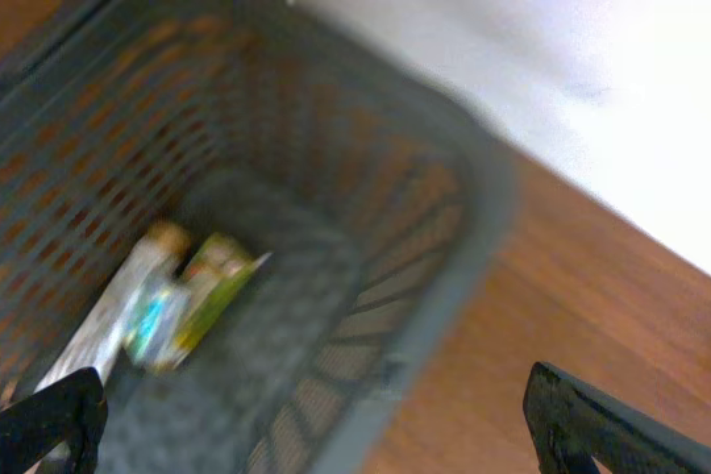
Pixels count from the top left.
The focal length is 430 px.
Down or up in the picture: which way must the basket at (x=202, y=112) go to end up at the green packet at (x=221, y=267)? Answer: down
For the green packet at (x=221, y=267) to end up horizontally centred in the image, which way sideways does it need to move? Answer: right
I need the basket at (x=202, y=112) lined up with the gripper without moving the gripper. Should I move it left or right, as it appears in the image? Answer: right
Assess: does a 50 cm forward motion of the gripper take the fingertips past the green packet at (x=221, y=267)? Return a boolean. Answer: true
